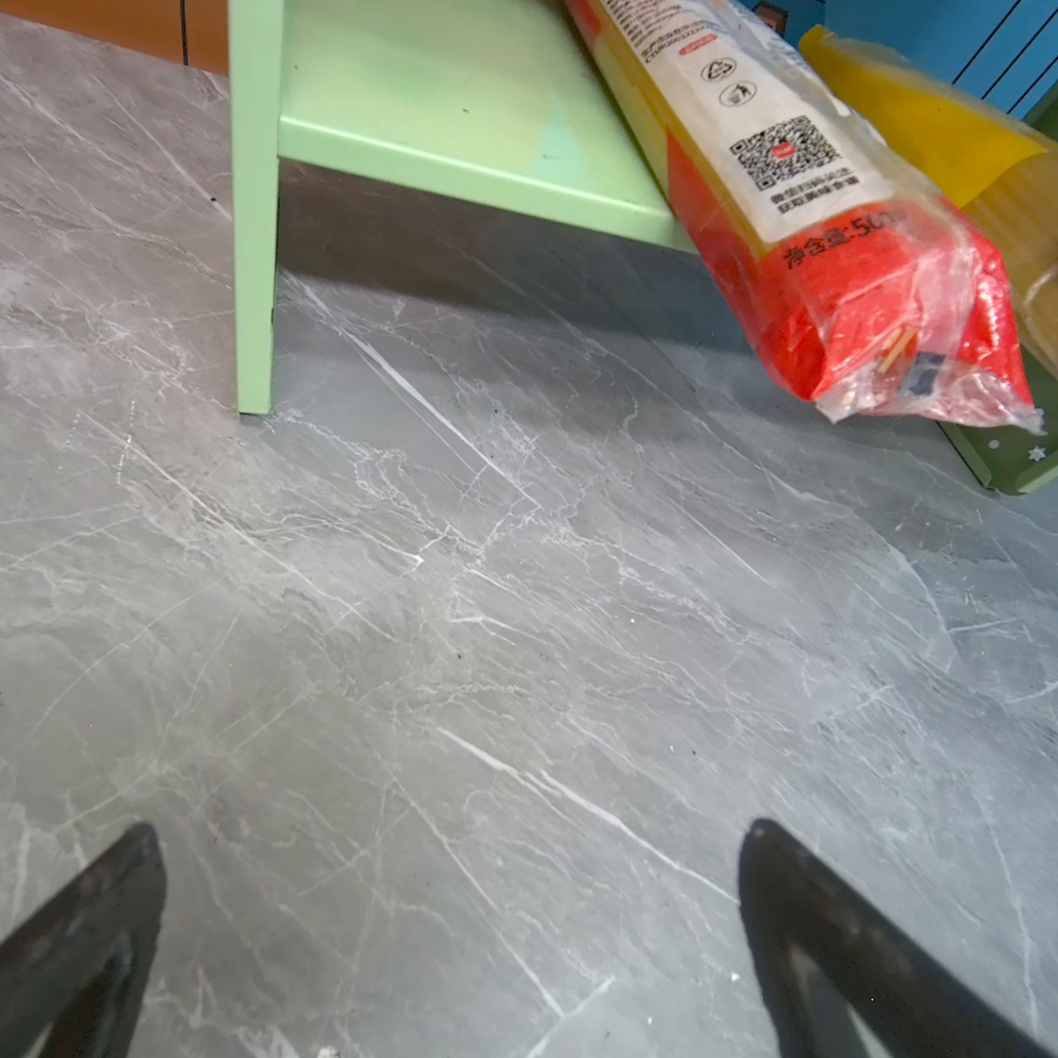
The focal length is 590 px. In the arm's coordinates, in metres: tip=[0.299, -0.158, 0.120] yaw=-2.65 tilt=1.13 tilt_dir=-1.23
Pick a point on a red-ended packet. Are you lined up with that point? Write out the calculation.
Red-ended packet: pixel (867, 302)
Going straight down, the gripper lands at: (336, 922)
Offset right in the picture ≈ 0.094 m
Offset up in the picture ≈ 0.113 m
Picture right, in the arm's axes = (cos(yaw), sin(yaw)) = (cos(-2.65), sin(-2.65)) = (-0.882, -0.472)
Picture up, in the arm's axes = (-sin(yaw), cos(yaw)) = (0.472, -0.882)
Move = offset right · picture right + offset up · picture up = 0.094 · (-0.882, -0.472) + 0.113 · (0.472, -0.882) = (-0.030, -0.144) m
Goal = tip + move = (0.299, -0.158) + (-0.030, -0.144) = (0.269, -0.302) m
Length of the move = √((-0.030)² + (-0.144)²) = 0.147 m
Lined up (within 0.02 m)? 0.147 ≥ 0.02, so no
